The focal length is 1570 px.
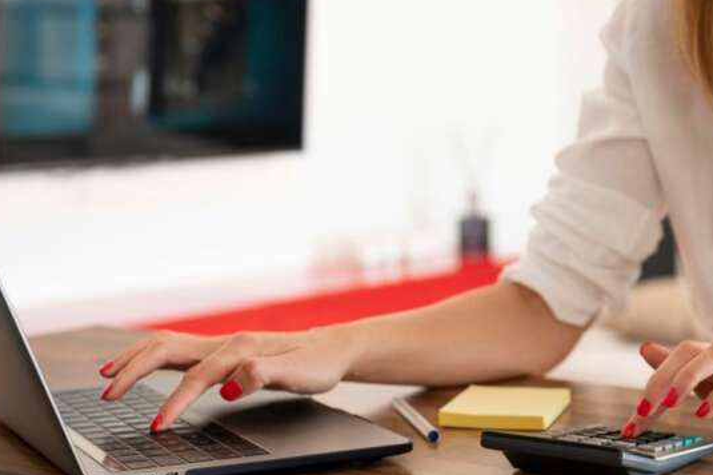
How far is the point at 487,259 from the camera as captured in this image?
5331 mm

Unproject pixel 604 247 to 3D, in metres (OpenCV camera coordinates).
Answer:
(0.26, 0.01, 1.66)

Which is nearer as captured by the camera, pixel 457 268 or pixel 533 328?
pixel 533 328

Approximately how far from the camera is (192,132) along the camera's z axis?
4.67 meters

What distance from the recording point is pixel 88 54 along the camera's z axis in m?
4.35

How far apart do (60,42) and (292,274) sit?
112 cm

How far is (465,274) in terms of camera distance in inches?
201

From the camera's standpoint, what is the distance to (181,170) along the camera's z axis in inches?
185

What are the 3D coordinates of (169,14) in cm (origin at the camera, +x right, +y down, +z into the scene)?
(-53, -64, 458)

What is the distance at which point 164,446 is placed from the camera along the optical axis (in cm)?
121

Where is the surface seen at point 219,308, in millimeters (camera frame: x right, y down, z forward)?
(-374, 195, 4315)

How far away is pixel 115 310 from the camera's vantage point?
166 inches

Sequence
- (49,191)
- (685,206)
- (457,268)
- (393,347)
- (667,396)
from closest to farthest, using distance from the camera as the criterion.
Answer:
(667,396) < (393,347) < (685,206) < (49,191) < (457,268)

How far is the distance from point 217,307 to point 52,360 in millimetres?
2658

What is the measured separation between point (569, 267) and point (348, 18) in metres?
3.61

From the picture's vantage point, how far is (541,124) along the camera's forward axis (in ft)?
19.8

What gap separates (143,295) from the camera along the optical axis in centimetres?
448

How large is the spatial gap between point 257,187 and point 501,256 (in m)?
1.05

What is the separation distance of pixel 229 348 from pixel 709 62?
0.65 meters

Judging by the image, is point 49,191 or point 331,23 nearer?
point 49,191

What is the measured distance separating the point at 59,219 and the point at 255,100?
793mm

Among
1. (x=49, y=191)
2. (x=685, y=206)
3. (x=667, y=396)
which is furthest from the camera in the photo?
(x=49, y=191)

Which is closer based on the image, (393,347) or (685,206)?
(393,347)
